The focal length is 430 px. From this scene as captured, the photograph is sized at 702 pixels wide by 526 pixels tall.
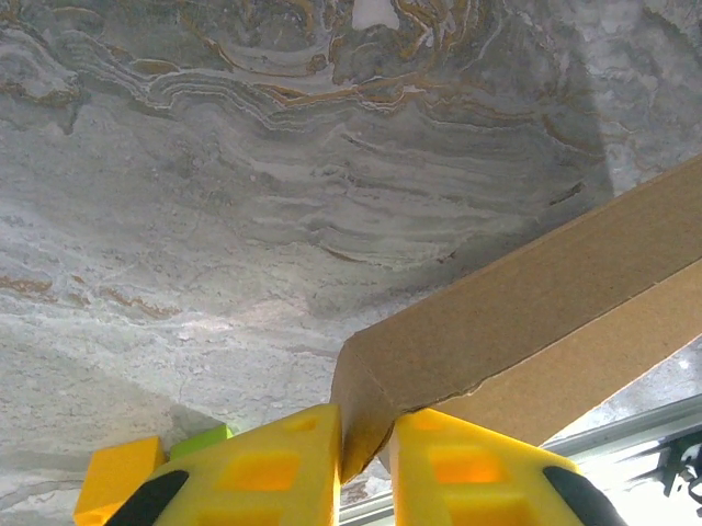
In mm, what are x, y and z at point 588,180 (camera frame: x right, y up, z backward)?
(136, 49, -250)

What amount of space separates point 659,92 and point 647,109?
0.011m

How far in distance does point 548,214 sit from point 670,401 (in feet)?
0.778

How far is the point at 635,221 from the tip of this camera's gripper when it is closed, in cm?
10.4

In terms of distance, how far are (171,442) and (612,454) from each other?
1.154 ft

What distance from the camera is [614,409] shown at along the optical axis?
0.339 m

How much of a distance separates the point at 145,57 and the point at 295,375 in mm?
167

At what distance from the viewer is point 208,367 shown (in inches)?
8.76

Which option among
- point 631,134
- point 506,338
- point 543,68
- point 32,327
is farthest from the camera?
point 631,134

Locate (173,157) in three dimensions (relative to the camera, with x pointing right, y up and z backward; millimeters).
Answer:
(-78, 45, -182)

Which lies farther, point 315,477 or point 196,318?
point 196,318

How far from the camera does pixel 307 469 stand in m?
0.065

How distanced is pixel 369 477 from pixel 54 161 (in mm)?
253

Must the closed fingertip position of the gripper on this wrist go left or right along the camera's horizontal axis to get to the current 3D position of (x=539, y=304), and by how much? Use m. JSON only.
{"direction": "right", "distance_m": 0.045}

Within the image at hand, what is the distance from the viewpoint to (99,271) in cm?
18.9

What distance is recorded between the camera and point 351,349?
0.104m

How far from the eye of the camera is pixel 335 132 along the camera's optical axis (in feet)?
0.649

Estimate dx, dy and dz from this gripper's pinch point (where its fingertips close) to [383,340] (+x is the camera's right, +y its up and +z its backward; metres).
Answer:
(0.005, 0.017, -0.011)

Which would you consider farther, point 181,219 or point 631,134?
point 631,134

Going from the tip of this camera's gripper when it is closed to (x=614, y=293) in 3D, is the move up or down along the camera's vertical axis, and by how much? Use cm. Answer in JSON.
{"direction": "up", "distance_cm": 2.8}

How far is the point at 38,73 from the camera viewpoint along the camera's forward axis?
15.8 cm

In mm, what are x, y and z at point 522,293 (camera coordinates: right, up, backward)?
(44, -8, -113)

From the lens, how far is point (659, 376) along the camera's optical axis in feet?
1.118

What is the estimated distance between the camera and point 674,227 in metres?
0.124

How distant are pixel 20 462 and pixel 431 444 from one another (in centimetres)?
23.8

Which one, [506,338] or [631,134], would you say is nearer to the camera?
[506,338]

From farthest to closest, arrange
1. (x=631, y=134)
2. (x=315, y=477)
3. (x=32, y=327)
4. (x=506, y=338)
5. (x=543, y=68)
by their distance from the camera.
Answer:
1. (x=631, y=134)
2. (x=543, y=68)
3. (x=32, y=327)
4. (x=506, y=338)
5. (x=315, y=477)
